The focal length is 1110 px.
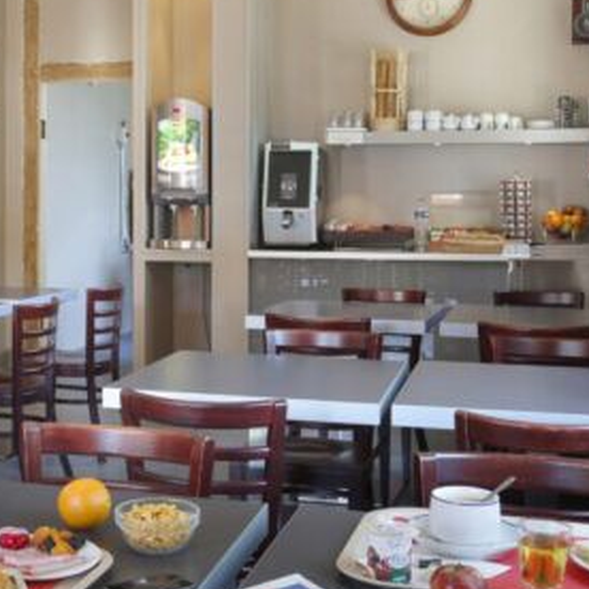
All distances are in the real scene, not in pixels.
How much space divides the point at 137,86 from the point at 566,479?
5.58m

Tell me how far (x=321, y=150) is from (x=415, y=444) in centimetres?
291

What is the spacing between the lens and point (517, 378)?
10.8 ft

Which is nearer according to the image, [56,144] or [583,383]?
[583,383]

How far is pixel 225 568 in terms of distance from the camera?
1.70 metres

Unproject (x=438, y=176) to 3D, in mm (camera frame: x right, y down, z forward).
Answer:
(977, -815, 7657)

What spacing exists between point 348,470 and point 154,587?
1.90 meters

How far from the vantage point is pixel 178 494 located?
234 centimetres

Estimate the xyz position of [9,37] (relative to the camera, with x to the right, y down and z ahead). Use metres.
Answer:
(-2.18, -1.97, 8.22)

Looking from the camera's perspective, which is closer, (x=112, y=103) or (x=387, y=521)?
(x=387, y=521)

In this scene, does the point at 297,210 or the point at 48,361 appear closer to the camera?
the point at 48,361

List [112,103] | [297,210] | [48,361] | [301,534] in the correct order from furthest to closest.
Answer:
[112,103] > [297,210] > [48,361] > [301,534]

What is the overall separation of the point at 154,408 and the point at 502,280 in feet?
13.9

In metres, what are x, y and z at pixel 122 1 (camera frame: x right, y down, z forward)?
(-1.27, -2.18, 8.02)

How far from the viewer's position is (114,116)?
831 centimetres

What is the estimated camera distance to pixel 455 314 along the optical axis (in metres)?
4.76

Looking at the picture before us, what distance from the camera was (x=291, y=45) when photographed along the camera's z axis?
7.79 m

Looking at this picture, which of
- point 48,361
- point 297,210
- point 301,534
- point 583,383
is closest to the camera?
point 301,534

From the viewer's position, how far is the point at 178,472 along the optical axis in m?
4.75

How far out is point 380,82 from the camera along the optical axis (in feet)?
24.5

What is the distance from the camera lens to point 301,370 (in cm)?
339

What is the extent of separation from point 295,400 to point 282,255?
388 centimetres

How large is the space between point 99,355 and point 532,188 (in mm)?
3059
